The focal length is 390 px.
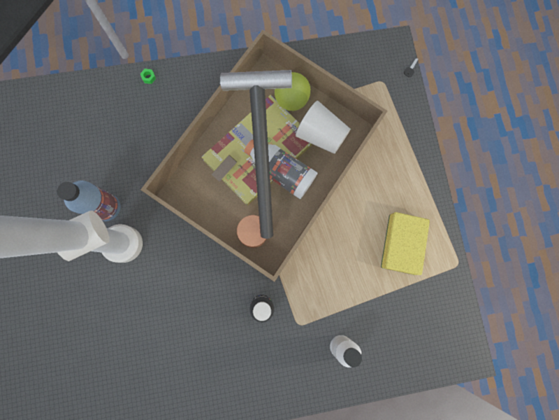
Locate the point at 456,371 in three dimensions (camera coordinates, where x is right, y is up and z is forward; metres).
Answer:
(0.352, -0.320, 0.768)

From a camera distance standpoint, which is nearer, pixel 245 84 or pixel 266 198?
pixel 245 84

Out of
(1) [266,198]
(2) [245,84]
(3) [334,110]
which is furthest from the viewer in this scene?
(3) [334,110]

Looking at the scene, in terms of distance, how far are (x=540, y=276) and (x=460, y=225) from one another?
1.148ft

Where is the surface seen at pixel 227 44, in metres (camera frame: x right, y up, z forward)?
(-0.206, 0.655, 1.533)

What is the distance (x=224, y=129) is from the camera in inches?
32.19

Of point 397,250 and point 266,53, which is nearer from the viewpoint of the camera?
point 397,250

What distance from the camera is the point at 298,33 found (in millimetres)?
1555

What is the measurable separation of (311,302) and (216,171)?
320 mm

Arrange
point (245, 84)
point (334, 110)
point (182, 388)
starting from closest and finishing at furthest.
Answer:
point (245, 84)
point (182, 388)
point (334, 110)

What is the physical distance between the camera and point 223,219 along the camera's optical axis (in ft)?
2.585

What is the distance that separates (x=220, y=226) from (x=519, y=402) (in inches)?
51.58

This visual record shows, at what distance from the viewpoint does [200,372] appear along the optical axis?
2.441 feet

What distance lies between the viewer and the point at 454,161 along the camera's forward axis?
1.504 metres

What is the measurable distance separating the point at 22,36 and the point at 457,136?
58.26 inches

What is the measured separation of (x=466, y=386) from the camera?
137.5 cm

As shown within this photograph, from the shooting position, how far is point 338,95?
2.666 ft

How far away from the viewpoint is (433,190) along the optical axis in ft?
2.704

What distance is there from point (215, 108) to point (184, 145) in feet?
0.340

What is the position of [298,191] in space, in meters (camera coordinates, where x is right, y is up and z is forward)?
(0.036, 0.035, 0.726)

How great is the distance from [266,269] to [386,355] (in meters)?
0.291

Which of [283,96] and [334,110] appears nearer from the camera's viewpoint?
[283,96]

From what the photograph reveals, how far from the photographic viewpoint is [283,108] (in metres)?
0.805
